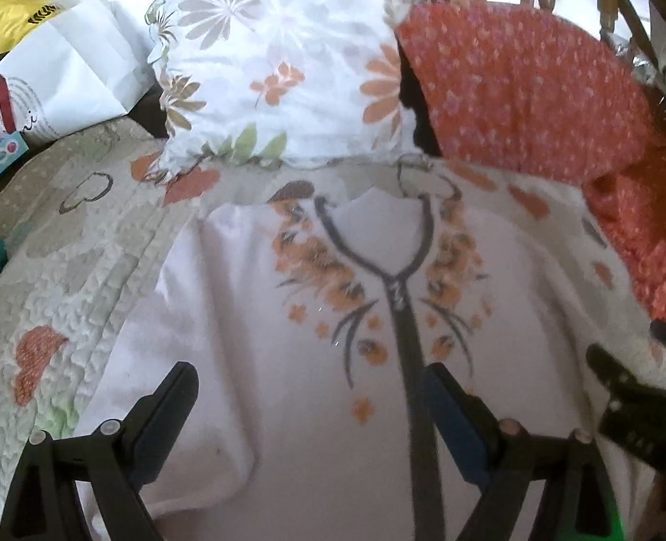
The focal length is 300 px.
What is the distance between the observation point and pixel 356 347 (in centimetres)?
22.7

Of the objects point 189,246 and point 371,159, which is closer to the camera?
point 189,246

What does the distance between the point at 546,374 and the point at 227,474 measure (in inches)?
10.98

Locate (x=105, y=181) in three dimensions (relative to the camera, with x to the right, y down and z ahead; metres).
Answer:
(-0.381, -0.159, 0.374)

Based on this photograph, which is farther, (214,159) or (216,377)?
(214,159)

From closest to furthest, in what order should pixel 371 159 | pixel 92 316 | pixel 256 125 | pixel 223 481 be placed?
pixel 223 481 < pixel 92 316 < pixel 256 125 < pixel 371 159

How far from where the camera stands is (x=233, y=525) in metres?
0.124

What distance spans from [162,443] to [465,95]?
60.9cm

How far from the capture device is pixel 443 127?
493 millimetres

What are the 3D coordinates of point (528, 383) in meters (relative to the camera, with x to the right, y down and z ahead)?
(0.175, 0.096, 0.203)

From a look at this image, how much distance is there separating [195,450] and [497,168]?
65.0cm

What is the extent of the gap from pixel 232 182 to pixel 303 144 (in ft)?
0.387

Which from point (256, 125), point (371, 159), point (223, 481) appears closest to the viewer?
point (223, 481)

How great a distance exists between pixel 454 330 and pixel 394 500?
0.487 ft

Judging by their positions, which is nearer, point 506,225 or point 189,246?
point 189,246

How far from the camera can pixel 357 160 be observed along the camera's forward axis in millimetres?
434

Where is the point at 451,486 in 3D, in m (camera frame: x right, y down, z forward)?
(0.085, 0.146, 0.150)

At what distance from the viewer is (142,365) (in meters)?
0.172

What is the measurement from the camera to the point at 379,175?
415 millimetres

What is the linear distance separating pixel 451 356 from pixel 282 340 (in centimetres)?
14.0

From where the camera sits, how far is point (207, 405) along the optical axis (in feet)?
0.559

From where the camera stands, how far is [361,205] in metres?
0.322

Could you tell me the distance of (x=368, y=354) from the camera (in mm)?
222
